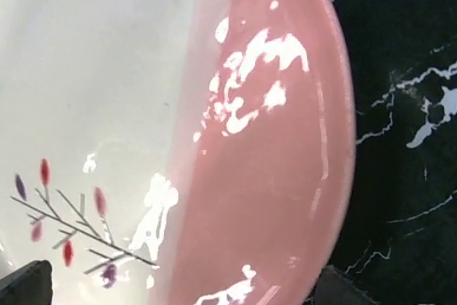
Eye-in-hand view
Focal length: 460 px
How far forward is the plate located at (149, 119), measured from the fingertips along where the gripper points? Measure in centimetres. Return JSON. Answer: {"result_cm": 7.2}
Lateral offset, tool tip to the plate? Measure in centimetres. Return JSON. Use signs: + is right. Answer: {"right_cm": -1.2}
